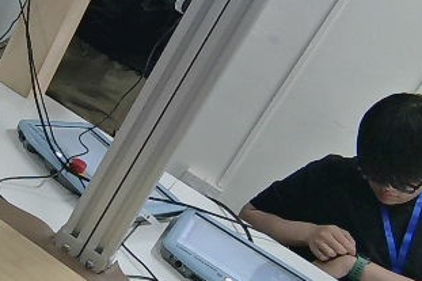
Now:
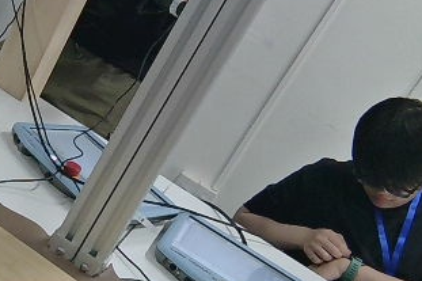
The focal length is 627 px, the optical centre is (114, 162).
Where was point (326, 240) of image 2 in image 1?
[330, 237]
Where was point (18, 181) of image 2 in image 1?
[23, 178]
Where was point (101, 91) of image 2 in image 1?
[106, 88]
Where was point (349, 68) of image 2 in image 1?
[355, 64]
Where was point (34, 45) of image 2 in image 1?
[40, 42]
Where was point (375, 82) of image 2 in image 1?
[382, 78]
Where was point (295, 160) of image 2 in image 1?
[300, 157]
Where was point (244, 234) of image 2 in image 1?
[250, 231]
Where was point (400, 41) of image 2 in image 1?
[407, 37]
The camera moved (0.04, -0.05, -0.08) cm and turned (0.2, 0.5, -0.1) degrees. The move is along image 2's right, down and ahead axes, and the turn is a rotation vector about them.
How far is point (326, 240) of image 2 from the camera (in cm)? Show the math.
Same point in image 1: (330, 237)
Lens distortion: small
With the camera's turn undone = (330, 237) rotated by (-0.2, -0.5, 0.1) degrees = (324, 239)
Disparity in x = 324 - 326 = -2 px, too small to triangulate
Depth ≈ 147.3 cm
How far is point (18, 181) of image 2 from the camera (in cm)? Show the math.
Same point in image 1: (23, 178)
Lens distortion: small
With the camera's turn undone = (23, 178) rotated by (-0.2, -0.5, 0.1) degrees = (17, 180)
Disparity in x = 17 - 18 = -1 px, too small to triangulate
Depth ≈ 103.9 cm
